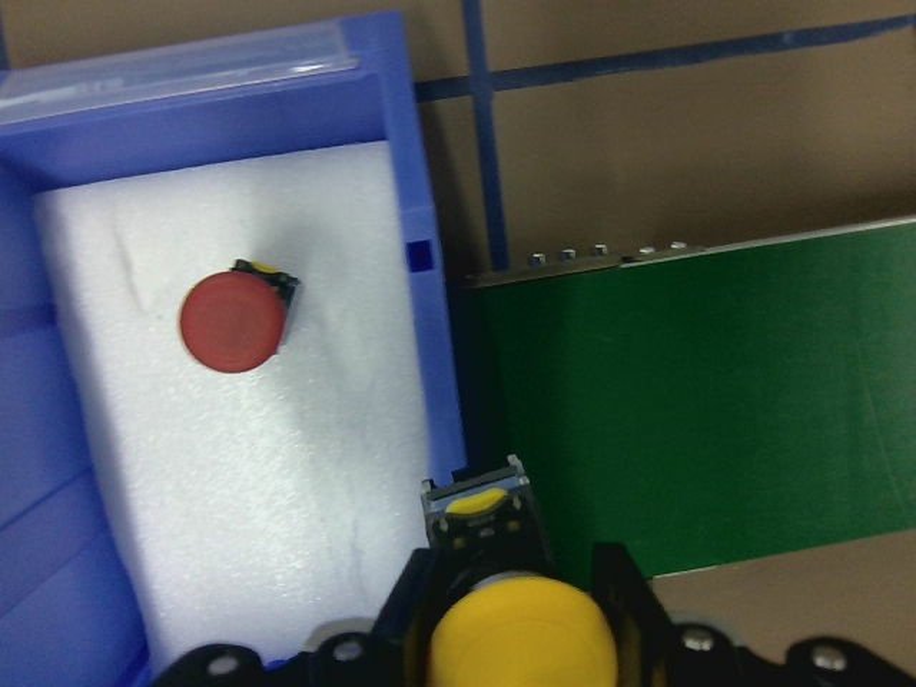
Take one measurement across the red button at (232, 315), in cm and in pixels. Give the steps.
True span ≈ 3.8 cm
Endpoints: (184, 301), (284, 330)
Span in pixels = √((284 − 184)² + (330 − 301)²) = 104 px
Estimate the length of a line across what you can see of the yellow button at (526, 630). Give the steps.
True span ≈ 3.5 cm
Endpoints: (435, 630), (610, 630)
Span in pixels = 610 − 435 = 175 px
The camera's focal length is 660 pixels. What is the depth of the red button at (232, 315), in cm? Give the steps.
Depth = focal length × true span / span in pixels = 660 × 3.8 / 104 = 24.1 cm
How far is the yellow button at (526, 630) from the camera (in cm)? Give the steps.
Depth = focal length × true span / span in pixels = 660 × 3.5 / 175 = 13.2 cm
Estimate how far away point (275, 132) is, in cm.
30.4
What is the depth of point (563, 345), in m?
0.295
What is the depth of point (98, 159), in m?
0.301
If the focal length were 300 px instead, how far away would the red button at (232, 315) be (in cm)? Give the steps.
Depth = focal length × true span / span in pixels = 300 × 3.8 / 104 = 11.0 cm
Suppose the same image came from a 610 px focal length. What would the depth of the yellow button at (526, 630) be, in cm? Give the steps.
Depth = focal length × true span / span in pixels = 610 × 3.5 / 175 = 12.2 cm
